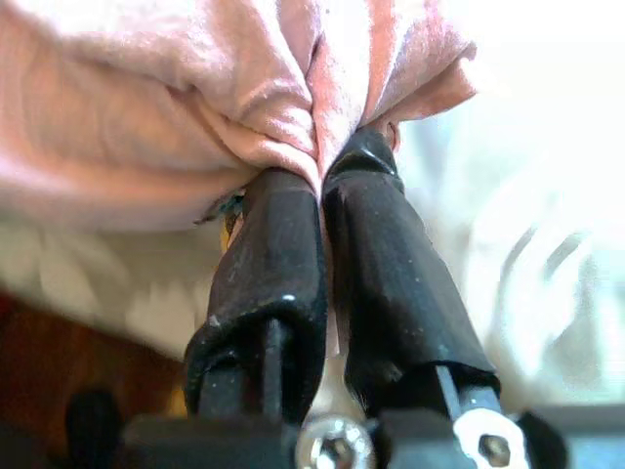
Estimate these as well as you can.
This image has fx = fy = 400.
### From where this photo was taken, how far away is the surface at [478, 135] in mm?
141

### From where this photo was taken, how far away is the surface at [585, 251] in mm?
143

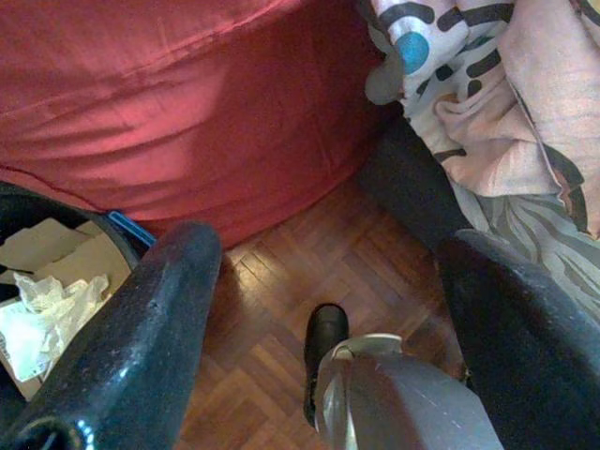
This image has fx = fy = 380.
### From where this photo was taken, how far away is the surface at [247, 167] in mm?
453

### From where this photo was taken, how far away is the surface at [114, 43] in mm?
183

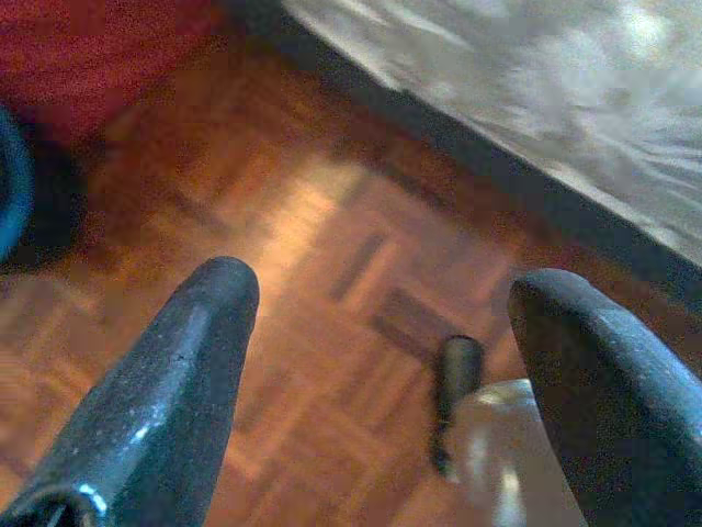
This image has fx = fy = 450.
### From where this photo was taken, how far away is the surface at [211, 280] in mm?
85

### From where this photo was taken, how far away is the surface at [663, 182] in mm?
368

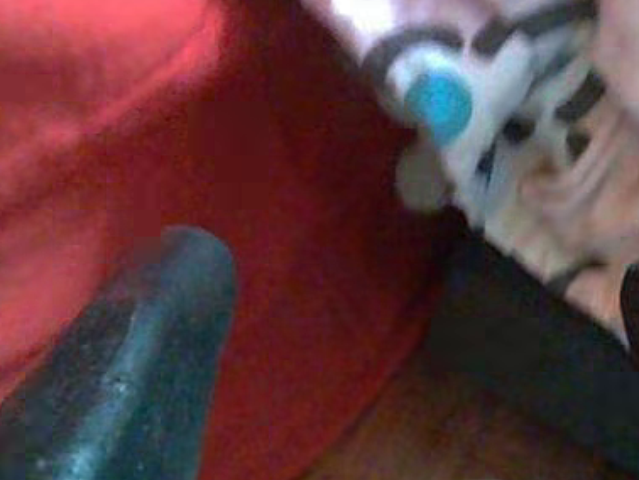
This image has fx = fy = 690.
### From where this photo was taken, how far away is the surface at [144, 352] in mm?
69

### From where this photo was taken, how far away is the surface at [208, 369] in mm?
87

